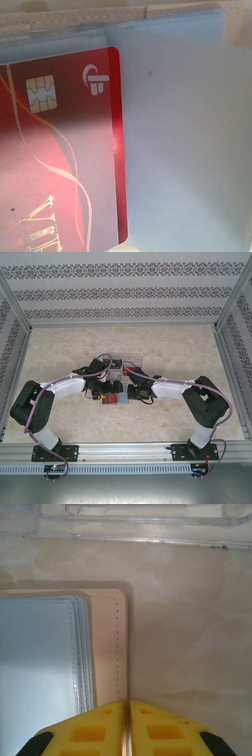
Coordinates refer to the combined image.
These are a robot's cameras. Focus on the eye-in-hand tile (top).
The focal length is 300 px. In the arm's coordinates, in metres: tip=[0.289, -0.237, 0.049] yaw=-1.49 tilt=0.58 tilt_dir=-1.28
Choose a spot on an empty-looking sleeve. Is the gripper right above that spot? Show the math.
Empty-looking sleeve: at (202, 144)
Going straight down, the gripper lands at: (86, 180)
Offset right in the picture ≈ 0.025 m
Offset up in the picture ≈ 0.021 m
Picture right, in the arm's axes = (cos(yaw), sin(yaw)) = (cos(-1.49), sin(-1.49)) = (0.081, -0.997)
Picture up, in the arm's axes = (-sin(yaw), cos(yaw)) = (0.997, 0.081)
Move = offset right × picture right + offset up × picture up = 0.025 × (0.081, -0.997) + 0.021 × (0.997, 0.081) = (0.023, -0.023) m
Goal = tip + move = (0.289, -0.237) + (0.023, -0.023) = (0.312, -0.260) m
Length of the move = √(0.023² + (-0.023)²) = 0.033 m
Lined up (within 0.02 m)? 0.033 ≥ 0.02, so no
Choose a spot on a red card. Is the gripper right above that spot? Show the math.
Red card: at (37, 160)
Going straight down, the gripper lands at: (86, 180)
Offset right in the picture ≈ -0.017 m
Offset up in the picture ≈ 0.012 m
Picture right, in the arm's axes = (cos(yaw), sin(yaw)) = (cos(-1.49), sin(-1.49)) = (0.081, -0.997)
Picture up, in the arm's axes = (-sin(yaw), cos(yaw)) = (0.997, 0.081)
Move = offset right × picture right + offset up × picture up = -0.017 × (0.081, -0.997) + 0.012 × (0.997, 0.081) = (0.011, 0.018) m
Goal = tip + move = (0.289, -0.237) + (0.011, 0.018) = (0.300, -0.219) m
Length of the move = √(0.011² + 0.018²) = 0.021 m
Lined up (within 0.02 m)? 0.021 ≥ 0.02, so no
